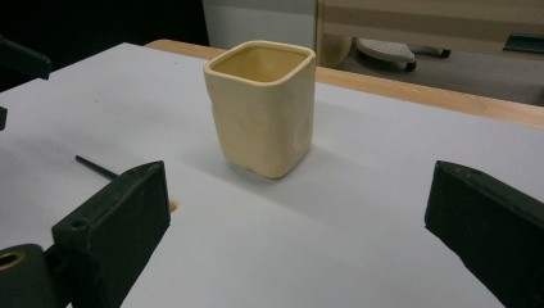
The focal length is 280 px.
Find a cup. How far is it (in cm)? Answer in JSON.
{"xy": [262, 108], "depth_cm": 22.3}
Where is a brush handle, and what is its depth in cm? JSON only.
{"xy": [96, 168], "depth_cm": 31.0}
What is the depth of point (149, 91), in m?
0.448
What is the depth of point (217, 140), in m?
0.339
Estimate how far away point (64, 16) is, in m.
1.193
